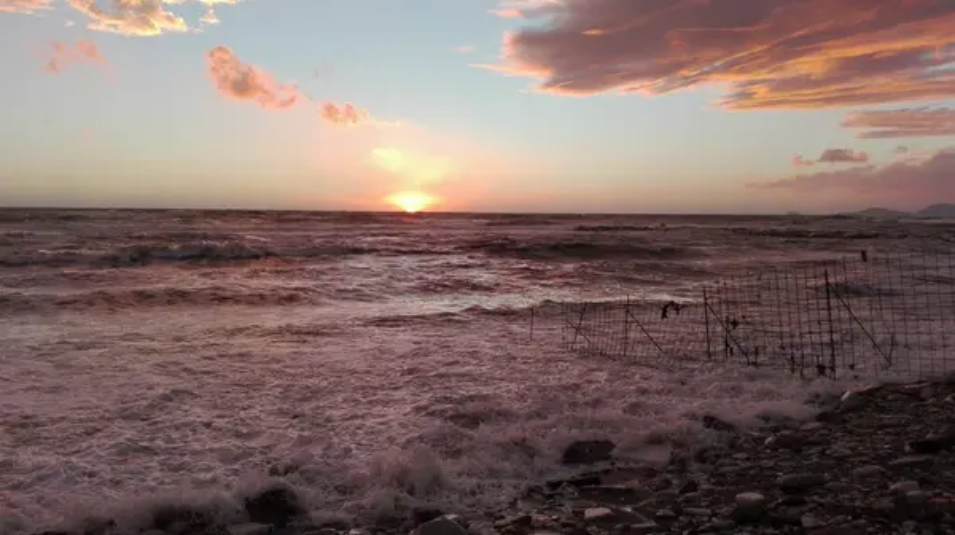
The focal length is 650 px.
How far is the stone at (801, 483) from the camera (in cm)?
483.2
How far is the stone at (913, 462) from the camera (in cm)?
512.5
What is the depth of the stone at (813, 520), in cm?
418.0
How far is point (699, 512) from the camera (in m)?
4.50
